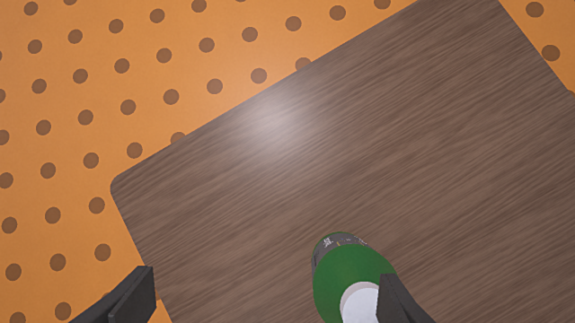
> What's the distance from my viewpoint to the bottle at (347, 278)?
187 mm
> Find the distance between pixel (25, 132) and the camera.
351 mm
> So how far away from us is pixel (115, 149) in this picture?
340 mm
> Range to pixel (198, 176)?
327 mm
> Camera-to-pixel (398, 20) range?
334 mm
